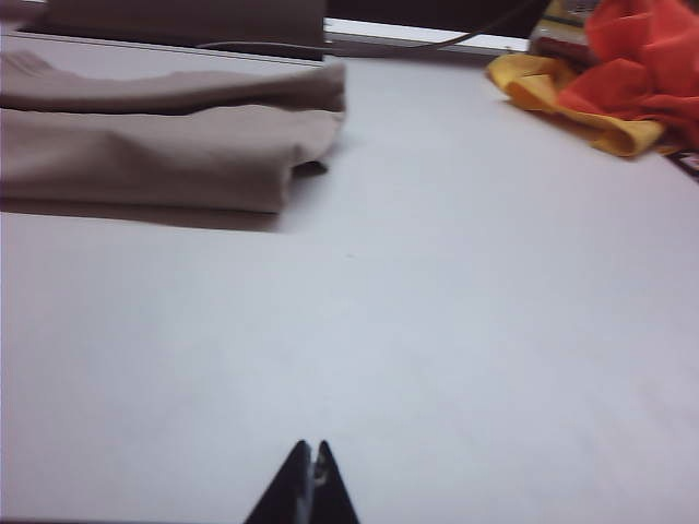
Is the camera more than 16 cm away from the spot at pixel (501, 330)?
yes
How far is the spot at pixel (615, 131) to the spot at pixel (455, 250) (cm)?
I get 31.0 cm.
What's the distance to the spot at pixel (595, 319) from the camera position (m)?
Its depth is about 0.314 m.
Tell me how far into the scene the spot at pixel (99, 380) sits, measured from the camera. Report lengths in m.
The camera is 0.239 m from the spot at pixel (99, 380).
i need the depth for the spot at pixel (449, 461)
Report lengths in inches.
8.9 in, roughly.
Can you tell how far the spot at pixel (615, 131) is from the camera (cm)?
54.1 cm or so.
